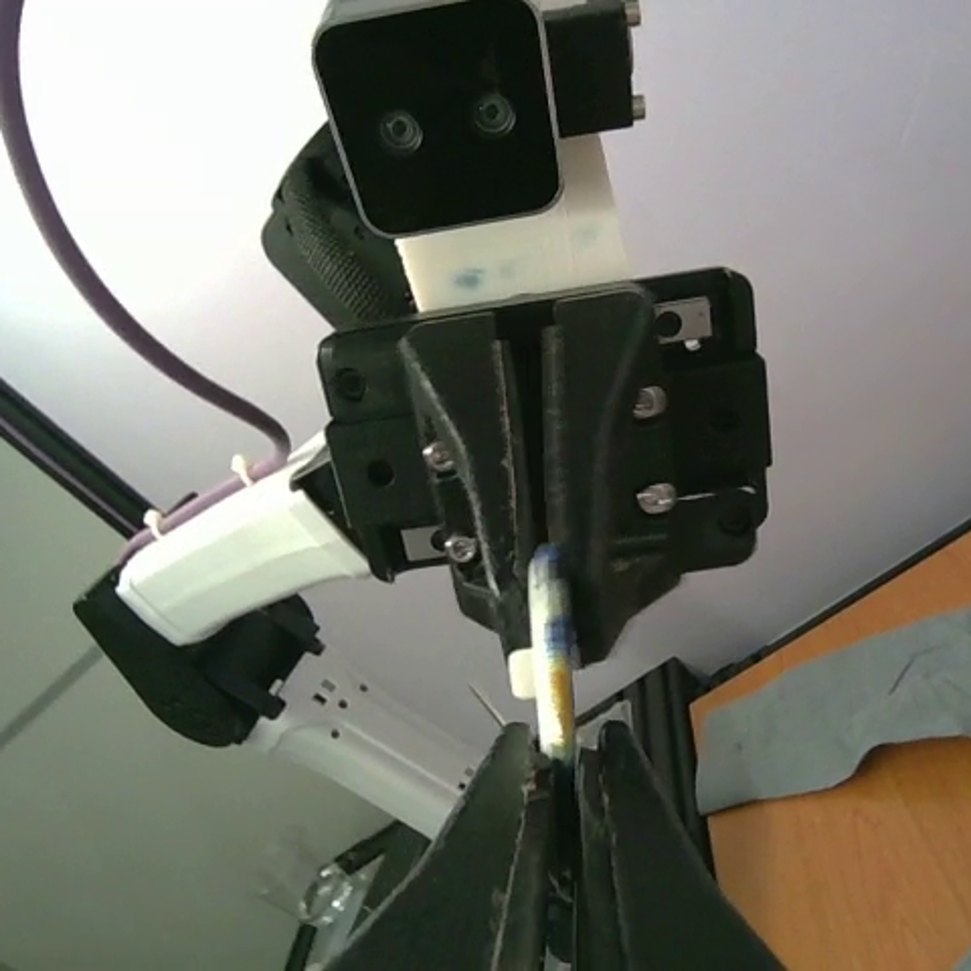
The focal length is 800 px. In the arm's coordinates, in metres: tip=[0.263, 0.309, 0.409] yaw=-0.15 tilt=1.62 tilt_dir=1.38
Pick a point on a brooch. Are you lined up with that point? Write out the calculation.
Brooch: at (553, 658)
Where the gripper would land if lowered straight down: below the image
Offset right in the image ≈ 0.008 m
Offset up in the image ≈ -0.001 m
Image right, in the arm's axes = (cos(yaw), sin(yaw)) = (cos(-0.15), sin(-0.15)) = (0.989, -0.149)
Image up, in the arm's axes = (-sin(yaw), cos(yaw)) = (0.149, 0.989)
Move = offset right × image right + offset up × image up = 0.008 × (0.989, -0.149) + (-0.001) × (0.149, 0.989) = (0.008, -0.002) m
New position = tip + move = (0.263, 0.309) + (0.008, -0.002) = (0.271, 0.307) m
Distance to move = √(0.008² + (-0.002)²) = 0.008 m
Lined up (within 0.02 m)? 0.008 < 0.02, so yes
